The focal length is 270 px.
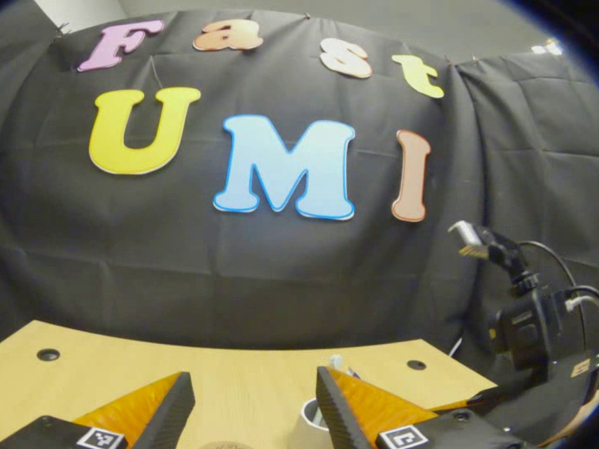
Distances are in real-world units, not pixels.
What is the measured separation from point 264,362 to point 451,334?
0.83 meters

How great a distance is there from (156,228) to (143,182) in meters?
0.16

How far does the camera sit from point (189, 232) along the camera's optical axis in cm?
70.2

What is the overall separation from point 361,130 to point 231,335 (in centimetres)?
86.1

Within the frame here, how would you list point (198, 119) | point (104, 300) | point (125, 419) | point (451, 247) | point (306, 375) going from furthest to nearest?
point (451, 247)
point (198, 119)
point (104, 300)
point (306, 375)
point (125, 419)

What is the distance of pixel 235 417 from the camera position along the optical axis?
13.33 inches

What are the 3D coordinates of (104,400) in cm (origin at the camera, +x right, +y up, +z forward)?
(-33.3, -35.2, 27.6)

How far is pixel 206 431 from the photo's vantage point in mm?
284

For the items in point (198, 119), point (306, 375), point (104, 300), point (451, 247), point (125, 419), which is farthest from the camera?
point (451, 247)

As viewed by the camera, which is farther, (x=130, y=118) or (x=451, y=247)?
(x=451, y=247)

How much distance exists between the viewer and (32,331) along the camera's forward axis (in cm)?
37.4

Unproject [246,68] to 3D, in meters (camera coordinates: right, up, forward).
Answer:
(-0.158, 0.644, 0.796)

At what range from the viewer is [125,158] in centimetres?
66.3

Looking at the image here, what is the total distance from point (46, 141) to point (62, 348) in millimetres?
768

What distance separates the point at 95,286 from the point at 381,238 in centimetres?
90.9

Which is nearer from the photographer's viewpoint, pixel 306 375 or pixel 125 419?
pixel 125 419

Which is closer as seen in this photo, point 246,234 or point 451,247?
point 246,234

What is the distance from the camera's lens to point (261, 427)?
0.32 meters

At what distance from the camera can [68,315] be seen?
550mm

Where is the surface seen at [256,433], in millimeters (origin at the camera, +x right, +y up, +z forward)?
(-52, -386, 304)

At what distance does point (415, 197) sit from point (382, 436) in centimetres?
92.0

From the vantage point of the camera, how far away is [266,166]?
0.78 metres

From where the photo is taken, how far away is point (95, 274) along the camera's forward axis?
60.1 cm
